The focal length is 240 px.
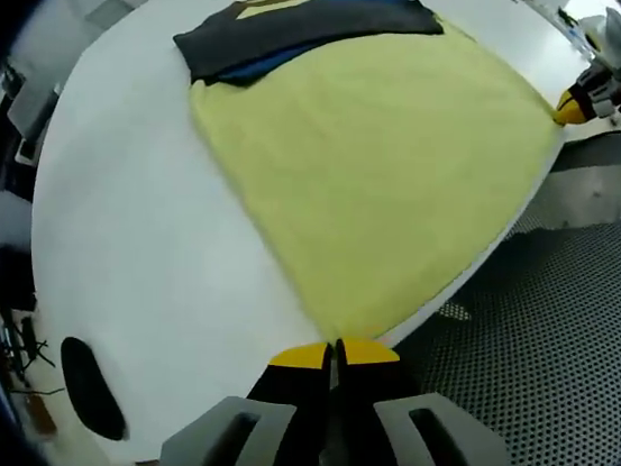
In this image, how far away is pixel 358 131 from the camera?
0.15 metres

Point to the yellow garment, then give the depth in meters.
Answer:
[384, 179], 0.141 meters

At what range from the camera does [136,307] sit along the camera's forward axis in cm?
13.2

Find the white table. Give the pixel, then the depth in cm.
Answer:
[137, 246], 14.2 cm

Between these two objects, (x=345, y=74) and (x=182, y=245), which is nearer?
(x=182, y=245)

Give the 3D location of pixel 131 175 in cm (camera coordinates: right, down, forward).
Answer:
(-15.4, -4.8, 15.7)

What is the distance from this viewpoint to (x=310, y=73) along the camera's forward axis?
167 mm

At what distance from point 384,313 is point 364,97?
154mm

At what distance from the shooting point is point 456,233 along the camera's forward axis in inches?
5.14

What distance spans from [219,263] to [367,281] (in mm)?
87

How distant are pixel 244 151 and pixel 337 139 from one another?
0.06 m

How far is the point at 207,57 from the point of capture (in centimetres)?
17.9

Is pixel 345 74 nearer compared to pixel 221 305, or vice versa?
pixel 221 305

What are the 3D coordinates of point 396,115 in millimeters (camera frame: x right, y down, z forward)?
(62, -88, 153)

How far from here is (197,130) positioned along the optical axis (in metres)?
0.16

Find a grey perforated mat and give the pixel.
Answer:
(575, 336)

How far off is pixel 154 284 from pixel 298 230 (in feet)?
0.35

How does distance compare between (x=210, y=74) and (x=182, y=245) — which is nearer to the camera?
(x=182, y=245)

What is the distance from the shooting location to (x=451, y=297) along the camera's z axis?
128mm

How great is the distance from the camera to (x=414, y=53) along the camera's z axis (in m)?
0.17
